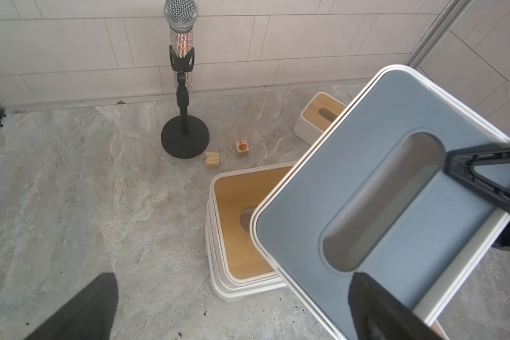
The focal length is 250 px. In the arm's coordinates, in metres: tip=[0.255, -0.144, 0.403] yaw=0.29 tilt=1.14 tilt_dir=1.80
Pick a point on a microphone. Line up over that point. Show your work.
Microphone: pixel (180, 12)
Spot straight below the gripper: (203, 332)
Offset right in the picture ≈ -0.071 m
Offset up in the picture ≈ 0.347 m
Picture right, in the arm's axes = (cos(yaw), sin(yaw)) = (cos(0.29), sin(0.29)) = (0.958, 0.286)
Picture up, in the arm's axes = (-sin(yaw), cos(yaw)) = (-0.286, 0.958)
Move = offset right · picture right + offset up · picture up = -0.071 · (0.958, 0.286) + 0.347 · (-0.286, 0.958) = (-0.167, 0.312) m
Target = tip + move = (0.255, -0.144) + (-0.167, 0.312) = (0.088, 0.168) m
Distance to move = √((-0.167)² + 0.312²) = 0.354 m
Lined up already (within 0.02 m)? 0.354 ≥ 0.02, so no
